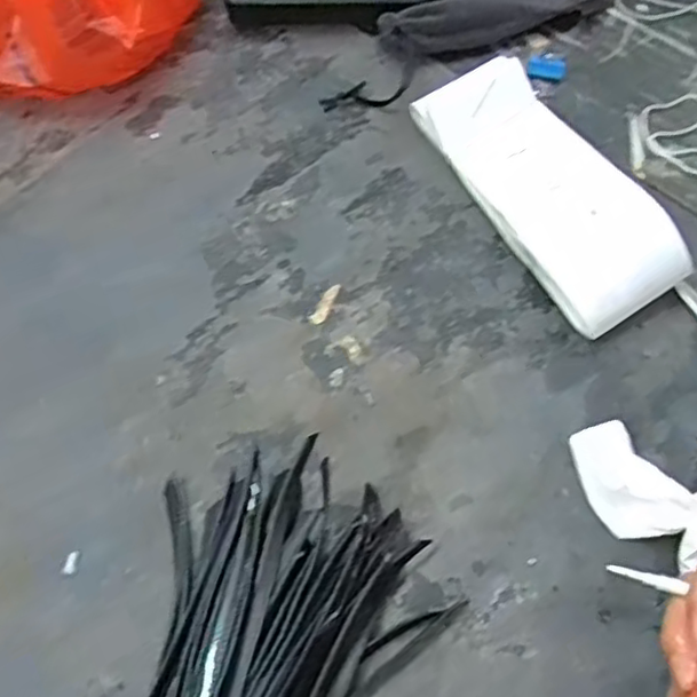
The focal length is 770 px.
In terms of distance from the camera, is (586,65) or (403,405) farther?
(586,65)

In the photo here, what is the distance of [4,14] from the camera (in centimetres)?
51.6

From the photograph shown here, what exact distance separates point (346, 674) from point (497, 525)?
4.16 inches

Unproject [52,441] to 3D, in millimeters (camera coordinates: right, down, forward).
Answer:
(-160, 50, 434)

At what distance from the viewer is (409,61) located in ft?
1.741

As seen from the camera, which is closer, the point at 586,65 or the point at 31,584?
the point at 31,584

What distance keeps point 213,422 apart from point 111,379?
66 mm

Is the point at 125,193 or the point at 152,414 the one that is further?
the point at 125,193

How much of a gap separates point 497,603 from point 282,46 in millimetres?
422

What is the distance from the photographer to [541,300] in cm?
46.7

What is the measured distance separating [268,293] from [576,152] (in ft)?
0.700

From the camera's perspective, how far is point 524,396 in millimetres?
437

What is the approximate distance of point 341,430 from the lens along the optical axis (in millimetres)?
436

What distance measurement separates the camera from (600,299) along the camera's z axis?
43.1 centimetres

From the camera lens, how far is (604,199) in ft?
1.469

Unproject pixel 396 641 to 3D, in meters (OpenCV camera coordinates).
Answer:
(0.024, 0.142, 0.378)

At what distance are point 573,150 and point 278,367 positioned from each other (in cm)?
23.0

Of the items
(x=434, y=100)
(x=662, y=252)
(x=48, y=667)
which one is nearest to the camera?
(x=48, y=667)

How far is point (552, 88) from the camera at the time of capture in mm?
539

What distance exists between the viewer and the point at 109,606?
0.392 metres

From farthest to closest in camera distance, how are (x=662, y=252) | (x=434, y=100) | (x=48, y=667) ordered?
(x=434, y=100), (x=662, y=252), (x=48, y=667)

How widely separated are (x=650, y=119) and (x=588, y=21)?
0.381ft

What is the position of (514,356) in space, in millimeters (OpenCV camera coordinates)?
(99, 5, 449)
